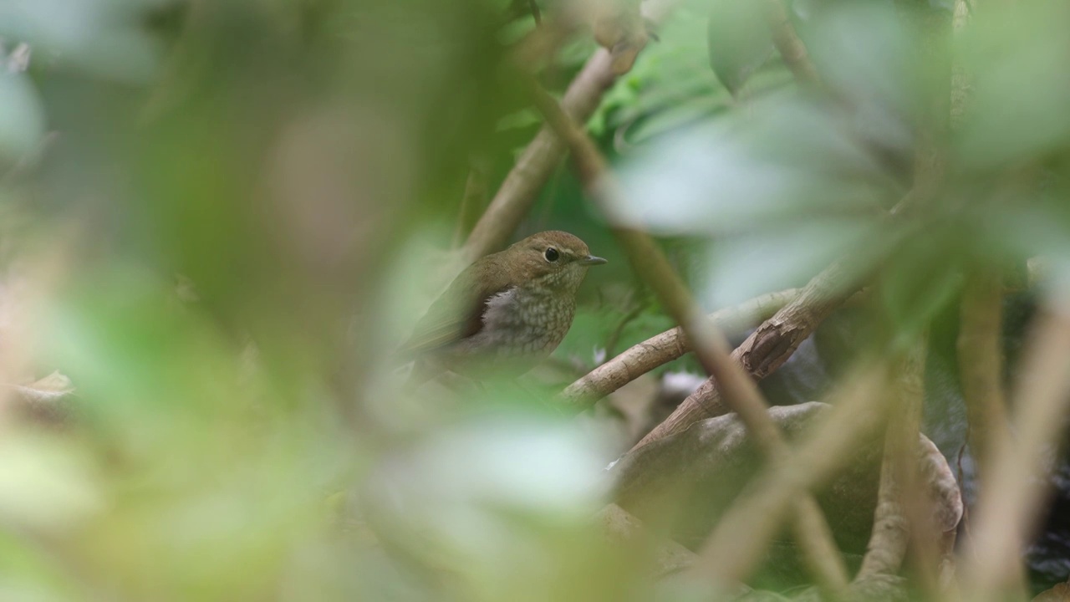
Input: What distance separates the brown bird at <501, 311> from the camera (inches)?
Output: Approximately 18.4in.
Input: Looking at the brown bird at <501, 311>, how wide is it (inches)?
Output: Approximately 1.6in.
